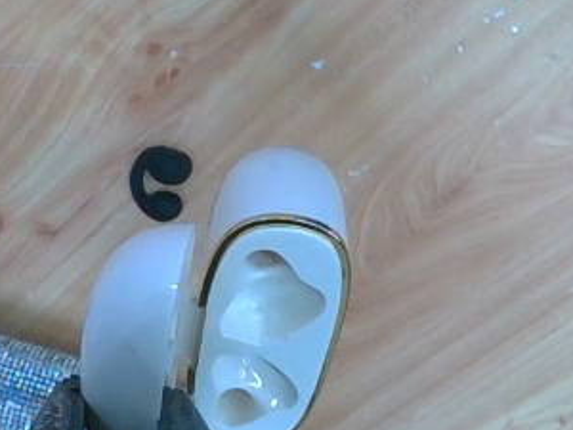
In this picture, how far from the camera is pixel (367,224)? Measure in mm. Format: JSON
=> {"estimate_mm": 310}
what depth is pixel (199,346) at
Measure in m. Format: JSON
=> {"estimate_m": 0.137}
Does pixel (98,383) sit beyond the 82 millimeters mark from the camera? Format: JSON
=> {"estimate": true}
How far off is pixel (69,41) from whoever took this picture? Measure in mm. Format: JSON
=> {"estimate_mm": 302}
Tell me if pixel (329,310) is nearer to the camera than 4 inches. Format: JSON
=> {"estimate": false}
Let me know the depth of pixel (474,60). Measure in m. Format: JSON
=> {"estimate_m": 0.304}
